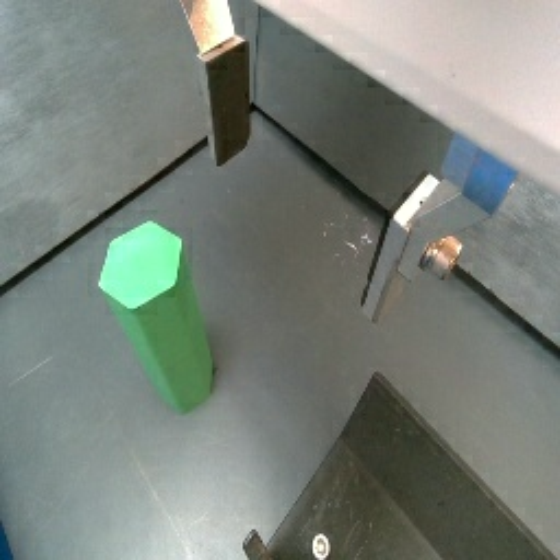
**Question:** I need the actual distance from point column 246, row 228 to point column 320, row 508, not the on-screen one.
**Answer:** 18.2 cm or so.

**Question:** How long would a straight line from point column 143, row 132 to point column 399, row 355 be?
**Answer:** ~27.2 cm

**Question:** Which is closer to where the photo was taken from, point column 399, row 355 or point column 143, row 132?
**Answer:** Going with point column 399, row 355.

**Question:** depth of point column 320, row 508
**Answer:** Its depth is about 20.0 cm.

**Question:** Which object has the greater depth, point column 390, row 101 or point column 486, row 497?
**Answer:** The more distant is point column 390, row 101.

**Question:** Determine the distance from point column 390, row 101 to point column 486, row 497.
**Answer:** Close to 21.9 cm.

